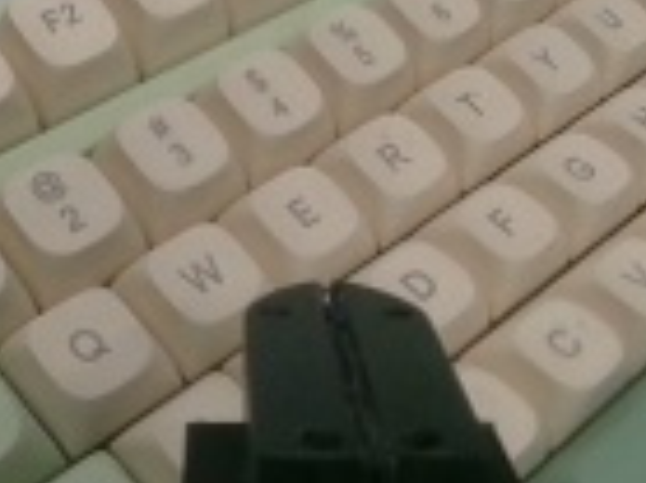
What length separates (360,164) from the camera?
0.503 feet

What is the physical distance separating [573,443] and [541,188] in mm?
42

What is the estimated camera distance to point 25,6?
0.493ft

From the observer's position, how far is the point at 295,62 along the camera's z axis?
159mm

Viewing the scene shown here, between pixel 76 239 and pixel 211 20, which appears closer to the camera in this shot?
pixel 76 239

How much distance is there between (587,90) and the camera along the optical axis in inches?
7.02

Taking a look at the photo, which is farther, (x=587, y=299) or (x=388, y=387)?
(x=587, y=299)

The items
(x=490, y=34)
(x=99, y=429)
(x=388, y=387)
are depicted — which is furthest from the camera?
(x=490, y=34)

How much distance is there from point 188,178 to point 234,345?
0.99 inches

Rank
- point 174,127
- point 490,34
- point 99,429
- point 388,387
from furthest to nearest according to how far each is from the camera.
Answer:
point 490,34
point 174,127
point 99,429
point 388,387

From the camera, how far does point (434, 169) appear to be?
0.516 feet

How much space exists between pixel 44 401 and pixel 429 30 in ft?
0.297

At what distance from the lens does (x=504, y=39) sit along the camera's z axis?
183mm

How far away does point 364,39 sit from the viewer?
166 millimetres

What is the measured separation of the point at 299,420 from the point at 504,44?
0.117 meters

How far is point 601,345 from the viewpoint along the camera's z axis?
14.3 centimetres

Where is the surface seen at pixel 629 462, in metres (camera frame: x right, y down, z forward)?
(0.040, 0.029, 0.134)

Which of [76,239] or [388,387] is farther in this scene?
[76,239]

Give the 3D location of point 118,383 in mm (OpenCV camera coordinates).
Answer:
(-26, 18, 124)

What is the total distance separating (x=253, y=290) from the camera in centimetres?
13.7

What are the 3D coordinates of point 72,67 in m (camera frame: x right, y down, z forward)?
(-0.037, -0.026, 0.149)

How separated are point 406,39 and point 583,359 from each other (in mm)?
63
